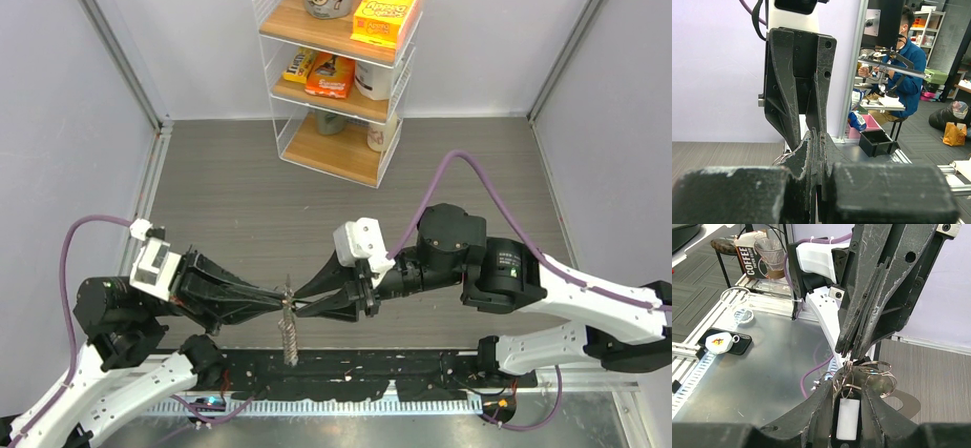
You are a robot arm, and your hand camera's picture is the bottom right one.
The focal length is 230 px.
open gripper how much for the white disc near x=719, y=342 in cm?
7.6 cm
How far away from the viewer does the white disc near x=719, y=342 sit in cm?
64.9 cm
